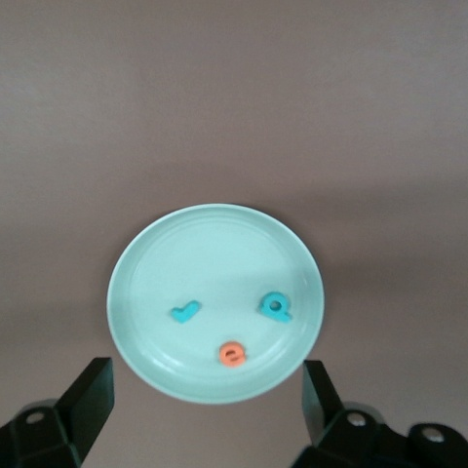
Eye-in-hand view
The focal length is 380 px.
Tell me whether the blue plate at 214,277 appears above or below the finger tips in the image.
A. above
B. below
A
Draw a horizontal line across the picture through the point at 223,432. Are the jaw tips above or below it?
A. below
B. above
B
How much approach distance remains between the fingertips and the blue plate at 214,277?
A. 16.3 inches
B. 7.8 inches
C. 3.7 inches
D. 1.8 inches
B
